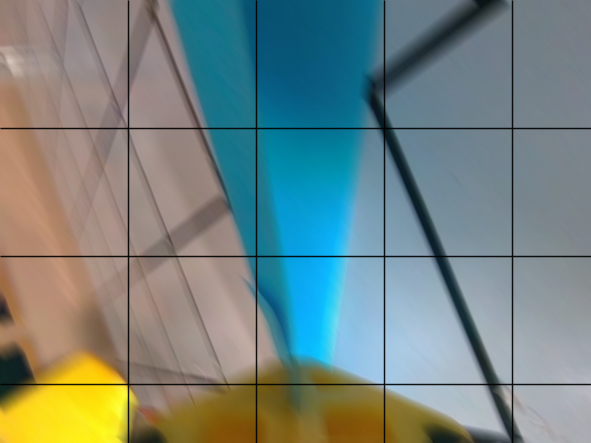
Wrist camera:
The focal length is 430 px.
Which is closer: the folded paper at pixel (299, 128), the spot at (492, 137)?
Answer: Of the folded paper at pixel (299, 128) and the spot at (492, 137), the one in front from the camera's view is the spot at (492, 137).
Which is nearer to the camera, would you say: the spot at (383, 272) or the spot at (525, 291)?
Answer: Between the spot at (383, 272) and the spot at (525, 291), the one closer to the camera is the spot at (525, 291).
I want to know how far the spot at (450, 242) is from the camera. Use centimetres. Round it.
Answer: The z-distance from the camera to the spot at (450, 242) is 11 cm.
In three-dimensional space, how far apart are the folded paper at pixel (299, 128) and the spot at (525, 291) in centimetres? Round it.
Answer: The vector from the folded paper at pixel (299, 128) to the spot at (525, 291) has a length of 7 cm.
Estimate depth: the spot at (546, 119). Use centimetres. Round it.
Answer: Along the camera's viewing axis, the spot at (546, 119) is 8 cm out.
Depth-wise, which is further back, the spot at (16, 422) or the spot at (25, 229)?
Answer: Of the spot at (16, 422) and the spot at (25, 229), the one sitting further away is the spot at (25, 229).
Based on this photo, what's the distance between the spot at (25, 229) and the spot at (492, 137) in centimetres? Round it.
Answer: The distance from the spot at (25, 229) to the spot at (492, 137) is 72 cm.
